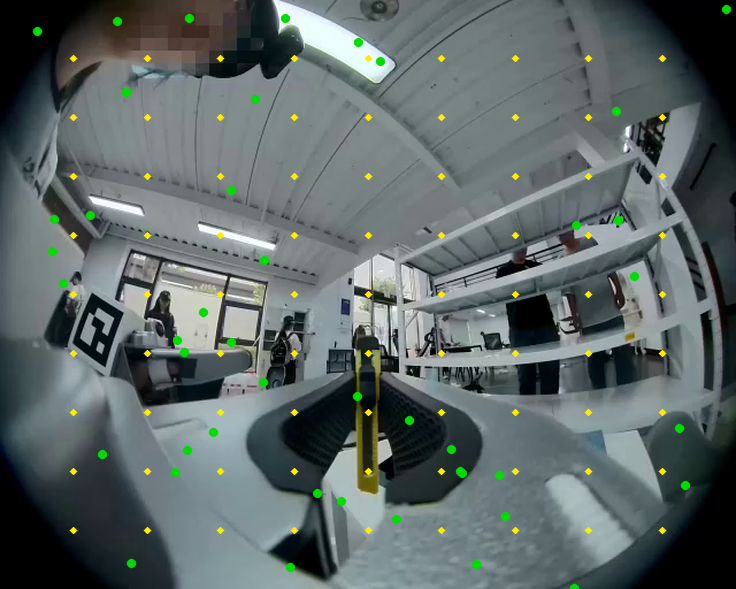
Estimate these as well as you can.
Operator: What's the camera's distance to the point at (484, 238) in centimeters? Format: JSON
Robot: {"estimate_cm": 112.0}
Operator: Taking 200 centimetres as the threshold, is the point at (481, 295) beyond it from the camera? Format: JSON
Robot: {"estimate": false}
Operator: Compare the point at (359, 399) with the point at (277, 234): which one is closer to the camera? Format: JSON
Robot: {"estimate": "point at (359, 399)"}
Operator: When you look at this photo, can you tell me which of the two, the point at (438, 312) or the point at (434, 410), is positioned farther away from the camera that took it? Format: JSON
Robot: {"estimate": "point at (438, 312)"}
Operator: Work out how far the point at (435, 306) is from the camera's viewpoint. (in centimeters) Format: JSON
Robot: {"estimate_cm": 133.1}
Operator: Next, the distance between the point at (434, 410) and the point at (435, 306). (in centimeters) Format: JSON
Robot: {"estimate_cm": 137.3}
